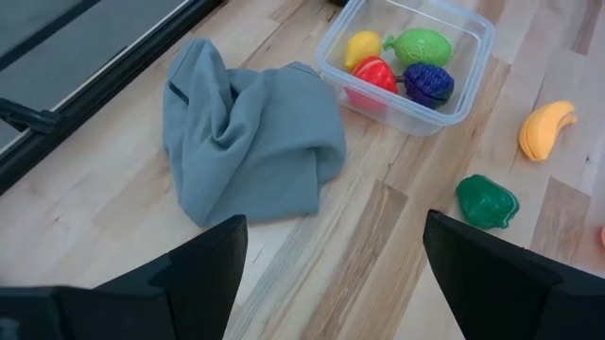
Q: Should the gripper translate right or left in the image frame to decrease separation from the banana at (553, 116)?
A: Right
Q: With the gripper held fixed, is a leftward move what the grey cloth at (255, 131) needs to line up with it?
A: No
